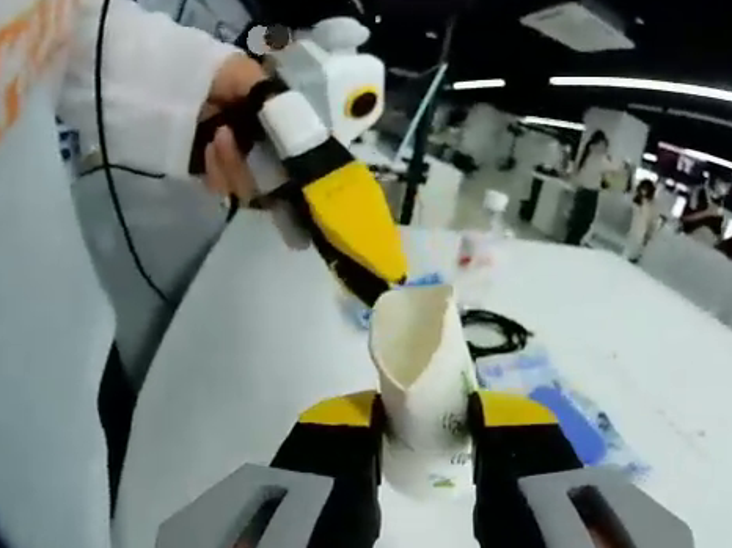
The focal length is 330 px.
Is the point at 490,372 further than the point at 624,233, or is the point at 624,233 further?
the point at 624,233

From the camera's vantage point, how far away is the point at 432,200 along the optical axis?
214.9cm

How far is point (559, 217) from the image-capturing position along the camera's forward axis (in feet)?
11.898

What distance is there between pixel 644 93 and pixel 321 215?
5238mm

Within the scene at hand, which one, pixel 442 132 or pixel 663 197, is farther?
pixel 442 132

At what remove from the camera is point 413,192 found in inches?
33.84

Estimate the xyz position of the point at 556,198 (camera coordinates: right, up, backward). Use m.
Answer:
(2.409, 0.940, -3.649)

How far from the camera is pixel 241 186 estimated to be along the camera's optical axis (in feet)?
0.610

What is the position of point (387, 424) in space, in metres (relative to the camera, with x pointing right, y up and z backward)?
(0.005, -0.049, -0.101)

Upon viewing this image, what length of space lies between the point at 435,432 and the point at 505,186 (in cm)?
493.9

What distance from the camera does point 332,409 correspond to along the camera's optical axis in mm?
99

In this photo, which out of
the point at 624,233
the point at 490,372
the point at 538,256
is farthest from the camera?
the point at 624,233

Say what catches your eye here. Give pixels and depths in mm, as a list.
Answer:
- white paper cup [426,385]: 90 mm

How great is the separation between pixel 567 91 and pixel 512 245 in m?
4.500

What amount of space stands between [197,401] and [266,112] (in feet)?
0.804

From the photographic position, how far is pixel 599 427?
0.255 m

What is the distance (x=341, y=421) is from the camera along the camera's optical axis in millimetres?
93

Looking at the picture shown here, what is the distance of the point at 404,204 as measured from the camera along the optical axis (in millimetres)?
880
